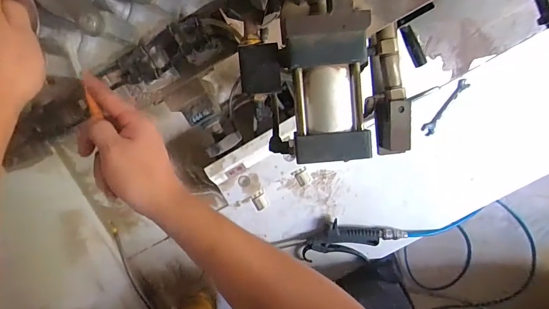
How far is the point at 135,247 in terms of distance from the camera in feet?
2.494

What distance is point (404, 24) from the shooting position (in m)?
0.621

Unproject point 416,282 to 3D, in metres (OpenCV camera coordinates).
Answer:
(0.555, 0.500, 1.333)

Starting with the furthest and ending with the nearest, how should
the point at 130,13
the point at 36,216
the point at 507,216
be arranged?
1. the point at 507,216
2. the point at 36,216
3. the point at 130,13

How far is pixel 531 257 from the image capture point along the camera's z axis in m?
1.381

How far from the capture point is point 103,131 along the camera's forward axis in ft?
1.081

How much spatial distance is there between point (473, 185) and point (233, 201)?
49.4cm

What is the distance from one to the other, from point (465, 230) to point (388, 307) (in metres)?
0.914

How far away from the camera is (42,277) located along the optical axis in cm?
56.4

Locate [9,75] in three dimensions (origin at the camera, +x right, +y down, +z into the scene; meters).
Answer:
(-0.231, -0.069, 0.297)

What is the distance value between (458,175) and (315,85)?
1.800ft

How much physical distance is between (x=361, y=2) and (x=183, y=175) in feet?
1.671

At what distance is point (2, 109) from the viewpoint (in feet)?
0.954

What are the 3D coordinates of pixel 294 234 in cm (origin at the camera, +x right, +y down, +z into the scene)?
(4.4, 17.5, 74.8)

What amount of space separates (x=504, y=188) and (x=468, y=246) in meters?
0.787

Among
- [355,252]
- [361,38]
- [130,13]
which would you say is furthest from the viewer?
[355,252]

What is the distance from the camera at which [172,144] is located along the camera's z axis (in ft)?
2.392

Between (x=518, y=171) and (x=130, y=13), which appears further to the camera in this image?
(x=518, y=171)

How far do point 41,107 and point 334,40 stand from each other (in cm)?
35.7

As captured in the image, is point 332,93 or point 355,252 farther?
point 355,252

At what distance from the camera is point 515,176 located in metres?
0.637

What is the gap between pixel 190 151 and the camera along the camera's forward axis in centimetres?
73.0

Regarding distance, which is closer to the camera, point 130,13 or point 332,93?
point 332,93
